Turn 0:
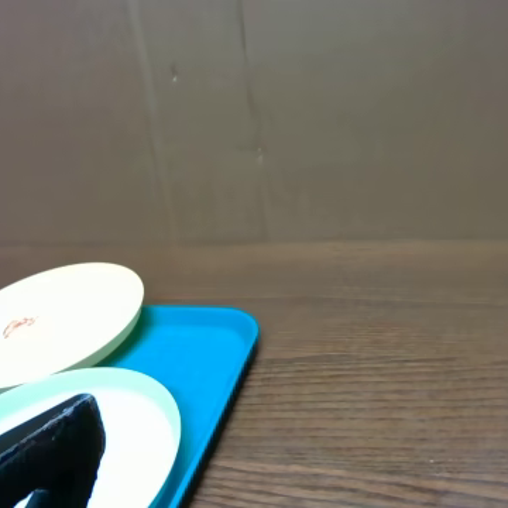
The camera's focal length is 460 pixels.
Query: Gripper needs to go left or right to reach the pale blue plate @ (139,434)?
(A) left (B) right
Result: A
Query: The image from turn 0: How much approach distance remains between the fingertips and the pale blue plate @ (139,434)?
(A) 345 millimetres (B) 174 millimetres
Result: B
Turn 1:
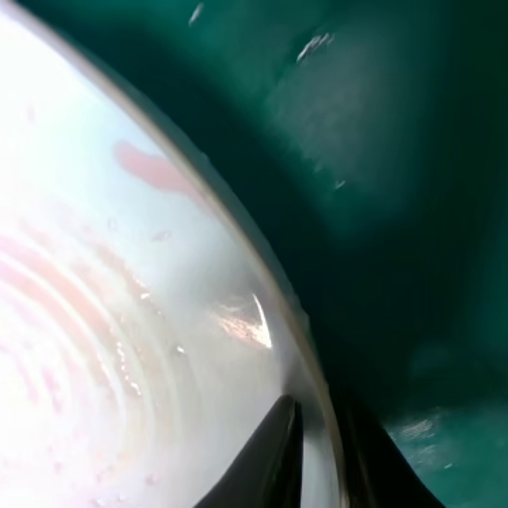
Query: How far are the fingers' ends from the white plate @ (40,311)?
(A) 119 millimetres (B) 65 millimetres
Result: B
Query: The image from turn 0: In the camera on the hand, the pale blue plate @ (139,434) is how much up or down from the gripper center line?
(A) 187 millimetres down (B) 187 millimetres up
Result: A
